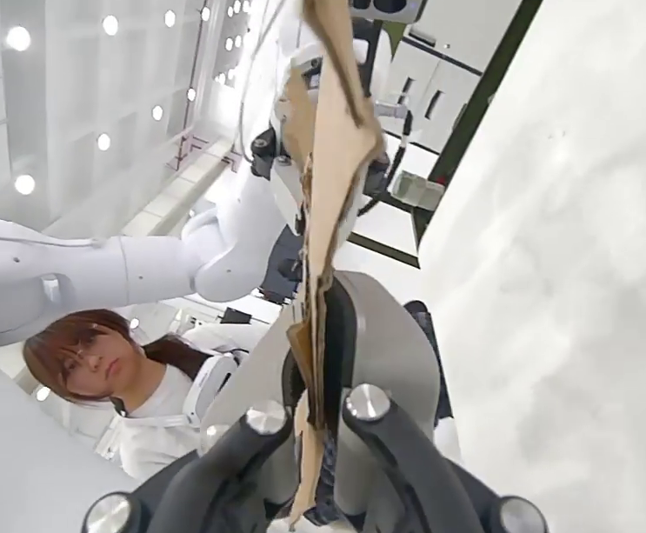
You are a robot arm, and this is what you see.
pixel [540, 470] camera range: 26.1 cm
pixel [149, 144] distance to camera: 653.5 cm
front-most of pixel [117, 369], pixel [21, 264]: Pixel [21, 264]
depth to pixel [233, 287]: 56.4 cm
